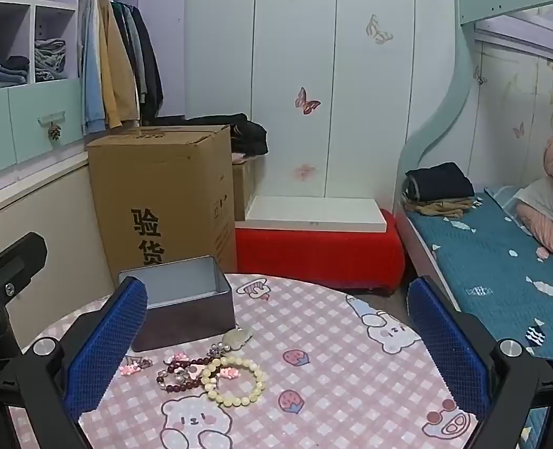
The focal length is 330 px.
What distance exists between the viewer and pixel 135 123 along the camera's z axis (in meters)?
1.306

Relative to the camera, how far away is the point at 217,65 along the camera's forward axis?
146.4cm

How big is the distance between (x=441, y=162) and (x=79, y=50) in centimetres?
178.2

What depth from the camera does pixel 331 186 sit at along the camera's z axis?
66.38 inches

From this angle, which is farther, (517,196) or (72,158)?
(517,196)

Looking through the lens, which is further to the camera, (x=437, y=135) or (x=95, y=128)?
(x=437, y=135)

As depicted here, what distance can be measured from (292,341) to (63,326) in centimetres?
33.2

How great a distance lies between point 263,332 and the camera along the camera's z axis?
0.420 meters

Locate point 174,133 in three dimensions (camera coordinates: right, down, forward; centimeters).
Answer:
(-35.5, -31.0, 106.1)

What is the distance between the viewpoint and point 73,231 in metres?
0.960

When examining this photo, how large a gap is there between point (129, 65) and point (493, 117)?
181.7 centimetres

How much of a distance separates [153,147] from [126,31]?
2.214ft

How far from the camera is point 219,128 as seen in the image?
1135 mm

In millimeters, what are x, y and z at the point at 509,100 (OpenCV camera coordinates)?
(1282, -638, 1356)

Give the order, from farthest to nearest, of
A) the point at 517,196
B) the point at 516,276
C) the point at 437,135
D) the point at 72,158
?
the point at 437,135 → the point at 517,196 → the point at 72,158 → the point at 516,276

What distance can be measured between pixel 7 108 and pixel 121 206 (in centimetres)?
51.8

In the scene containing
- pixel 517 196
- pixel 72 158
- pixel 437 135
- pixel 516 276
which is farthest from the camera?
pixel 437 135

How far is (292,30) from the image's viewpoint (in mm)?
1363

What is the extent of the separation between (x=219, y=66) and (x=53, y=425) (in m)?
1.660

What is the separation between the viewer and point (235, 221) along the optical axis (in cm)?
145.2

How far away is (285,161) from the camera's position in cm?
165.3

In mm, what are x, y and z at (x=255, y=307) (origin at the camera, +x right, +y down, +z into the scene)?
(-31, 121, 467)

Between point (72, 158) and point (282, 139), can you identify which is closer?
point (72, 158)
